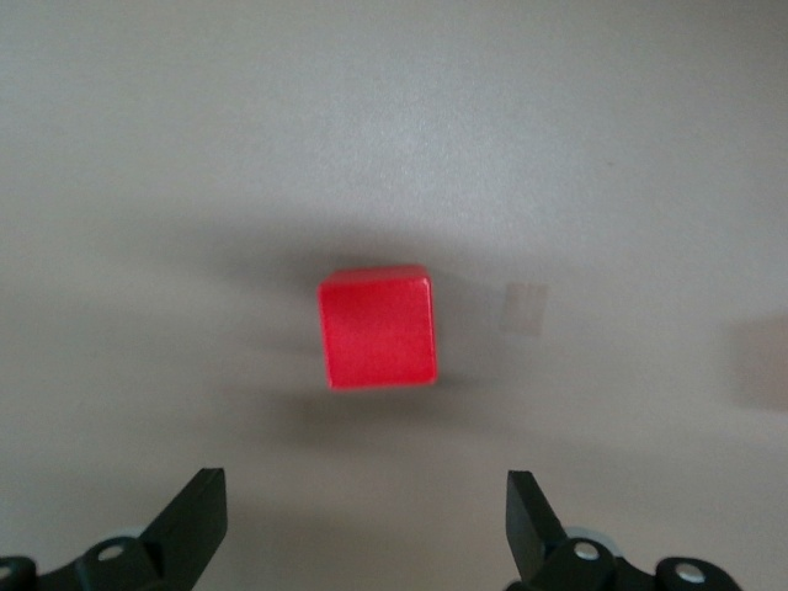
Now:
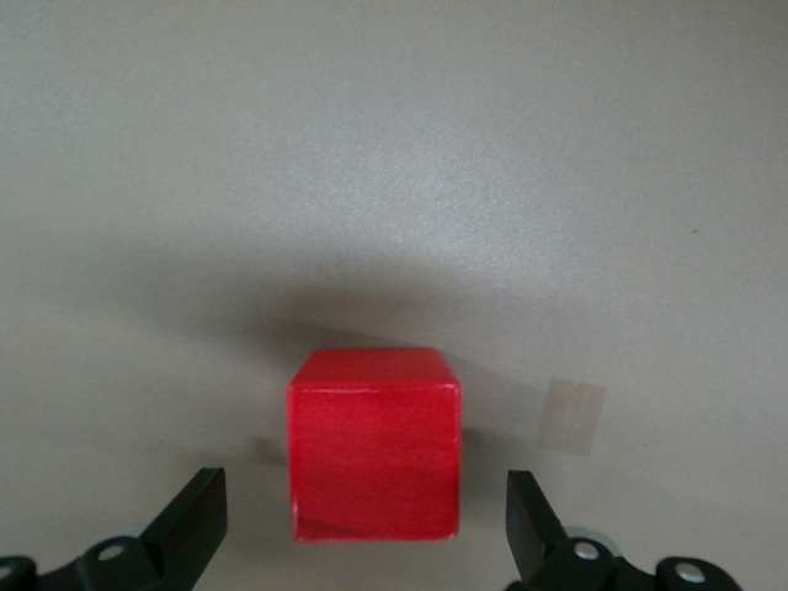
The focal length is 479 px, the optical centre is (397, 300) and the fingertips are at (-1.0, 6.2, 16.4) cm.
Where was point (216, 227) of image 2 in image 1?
[256, 187]
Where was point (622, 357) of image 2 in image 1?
[560, 263]
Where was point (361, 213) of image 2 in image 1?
[359, 169]
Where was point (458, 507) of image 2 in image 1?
[435, 362]
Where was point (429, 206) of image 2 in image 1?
[408, 160]
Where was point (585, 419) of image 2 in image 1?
[535, 309]
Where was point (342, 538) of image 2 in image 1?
[360, 385]
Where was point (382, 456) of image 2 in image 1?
[382, 329]
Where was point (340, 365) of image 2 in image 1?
[351, 276]
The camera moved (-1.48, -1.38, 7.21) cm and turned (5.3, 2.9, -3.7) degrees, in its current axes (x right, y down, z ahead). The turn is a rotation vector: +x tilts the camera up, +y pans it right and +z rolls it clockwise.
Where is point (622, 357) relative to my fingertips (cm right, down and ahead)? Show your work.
Match in image 1: (560, 263)
Lens distortion: small
Corrected for the turn = (560, 263) rotated by (-5.3, -2.9, 3.7) degrees = (534, 317)
Disparity in x = 534 − 622 = -88 px
Pixels from centre = 534 − 397 = 137 px
Depth = (focal length × move right − pixels from centre × move ahead) ÷ disparity = (479 × (-1.48) − 137 × 7.21) ÷ (-88) = (-708.92 − 987.77) ÷ (-88) = -1696.69 ÷ (-88) = 19.3 cm
Right of the camera = (x − centre x) × depth ÷ focal length = (622 − 397) × 19.3 ÷ 479 = 9.1 cm
Down from the camera = (y − centre y) × depth ÷ focal length = (357 − 300) × 19.3 ÷ 479 = 2.3 cm
From the fingertips = (right, down, depth) − fingertips = (9.1, 2.3, 19.3) − (-1.0, 6.2, 16.4) = (10.1, -3.9, 2.9) cm
Is that point where the fingertips would close? no
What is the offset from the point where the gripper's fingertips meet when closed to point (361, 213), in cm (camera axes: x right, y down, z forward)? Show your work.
Match in image 1: (359, 169)
Lens distortion: small
Corrected for the turn = (359, 169) rotated by (-5.3, -2.9, 3.7) degrees = (343, 212)
Disparity in x = 343 − 361 = -18 px
Pixels from centre = 343 − 397 = -54 px
Depth = (focal length × move right − pixels from centre × move ahead) ÷ disparity = (479 × (-1.48) − (-54) × 7.21) ÷ (-18) = (-708.92 − (-389.34)) ÷ (-18) = -319.58 ÷ (-18) = 17.8 cm
Right of the camera = (x − centre x) × depth ÷ focal length = (361 − 397) × 17.8 ÷ 479 = -1.3 cm
Down from the camera = (y − centre y) × depth ÷ focal length = (213 − 300) × 17.8 ÷ 479 = -3.2 cm
From the fingertips = (right, down, depth) − fingertips = (-1.3, -3.2, 17.8) − (-1.0, 6.2, 16.4) = (-0.3, -9.4, 1.4) cm
Is that point where the fingertips would close? no
